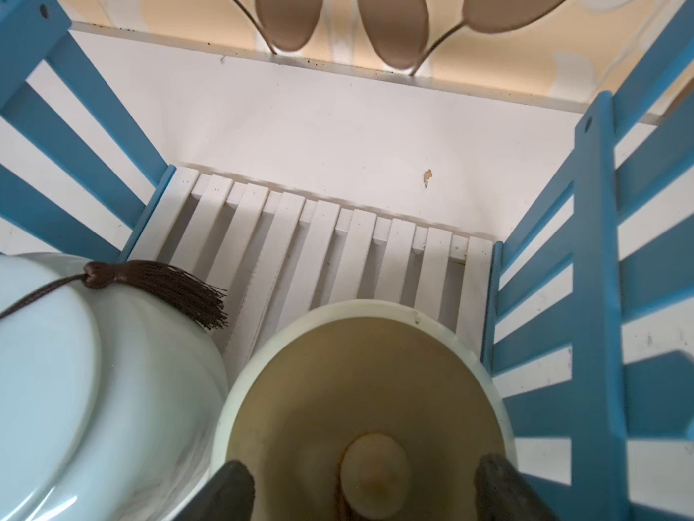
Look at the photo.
<question>Approach-axis distance from fingertips to the pale blue canister at (4, 385), please. Give it in cm.</question>
<answer>1.8 cm</answer>
<question>Distance and direction, both horizontal and vertical, from the gripper's aim to the pale blue canister at (4, 385) in cm?</question>
<answer>left by 11.3 cm, up by 1.5 cm</answer>
